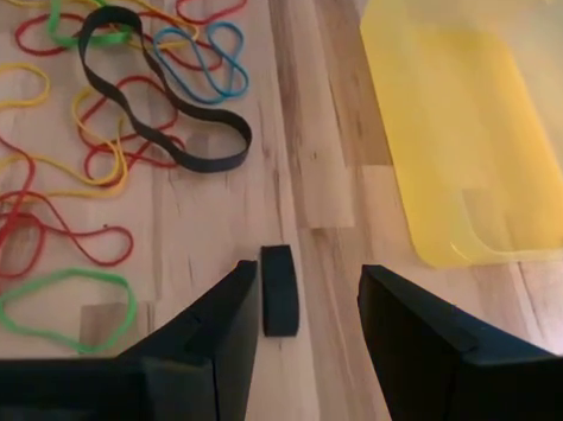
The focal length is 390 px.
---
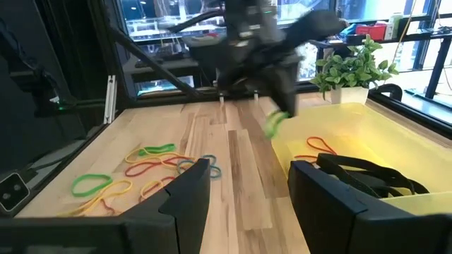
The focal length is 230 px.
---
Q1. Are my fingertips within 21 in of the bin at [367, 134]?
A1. Yes

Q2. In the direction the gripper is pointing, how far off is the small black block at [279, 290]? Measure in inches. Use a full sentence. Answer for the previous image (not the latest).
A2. Ignoring sideways offset, the small black block at [279, 290] is ahead of the fingertips along the tool axis by 3.8 in.

